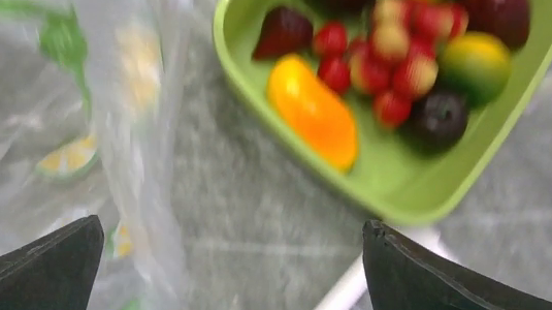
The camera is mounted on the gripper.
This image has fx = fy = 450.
[request] The green tray @ <409, 186> remains still. In the picture, must the green-yellow fruit @ <476, 57> travel down or up to get to it?
[reply] down
[request] Which direction, right or left, gets the red fruit @ <287, 27> over to the green-yellow fruit @ <476, 57>?
[reply] right
[request] Quick check: is the red fruit @ <287, 27> narrow enough for fingers that open to 3 in?
[reply] Yes.
[request] Please say whether the red fruit @ <287, 27> appears left or right of the green tray @ <409, 186> in the photo.
[reply] left
[request] Considering only the image's vertical axis, to reach the green tray @ <409, 186>, which way does the red fruit @ <287, 27> need to move?
[reply] down
